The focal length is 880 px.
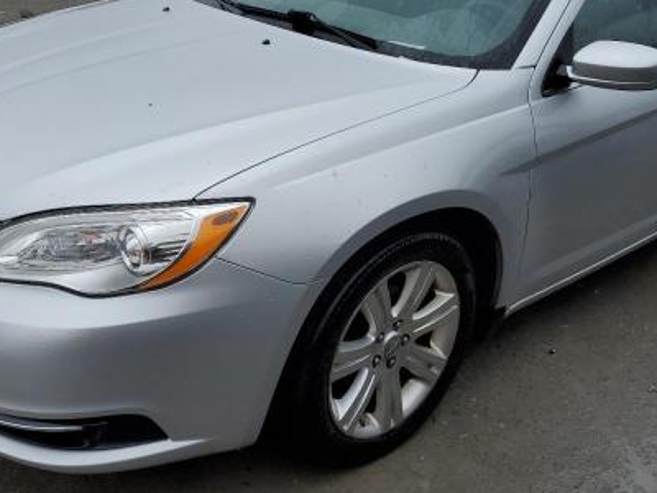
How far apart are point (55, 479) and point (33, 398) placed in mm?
609

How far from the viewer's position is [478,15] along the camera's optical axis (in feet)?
9.26

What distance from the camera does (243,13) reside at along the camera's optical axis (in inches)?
123

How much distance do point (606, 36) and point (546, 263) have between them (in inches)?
31.7

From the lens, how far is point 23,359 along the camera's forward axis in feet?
6.35

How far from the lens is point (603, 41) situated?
2.69 meters

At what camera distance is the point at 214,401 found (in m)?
2.12

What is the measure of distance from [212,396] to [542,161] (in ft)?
4.11

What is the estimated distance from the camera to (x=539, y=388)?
10.1 feet

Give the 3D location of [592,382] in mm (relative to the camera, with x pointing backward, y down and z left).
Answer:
(-3136, 479, -934)

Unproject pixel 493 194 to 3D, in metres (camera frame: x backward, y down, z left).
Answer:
(-2.54, -0.15, -0.48)

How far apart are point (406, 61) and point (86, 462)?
1.45 m

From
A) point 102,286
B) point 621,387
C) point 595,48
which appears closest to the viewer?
point 102,286

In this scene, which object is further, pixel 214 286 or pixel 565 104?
pixel 565 104

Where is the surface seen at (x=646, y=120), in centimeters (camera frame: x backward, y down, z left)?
(-309, -45, -113)

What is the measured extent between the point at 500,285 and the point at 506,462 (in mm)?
538

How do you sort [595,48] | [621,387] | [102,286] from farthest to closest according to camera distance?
[621,387], [595,48], [102,286]

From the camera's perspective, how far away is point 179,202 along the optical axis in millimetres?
2014

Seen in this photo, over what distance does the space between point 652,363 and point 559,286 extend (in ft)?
1.67

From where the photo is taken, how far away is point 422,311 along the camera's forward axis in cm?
257

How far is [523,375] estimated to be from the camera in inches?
124

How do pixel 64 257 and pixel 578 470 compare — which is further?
pixel 578 470

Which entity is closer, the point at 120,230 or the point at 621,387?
the point at 120,230
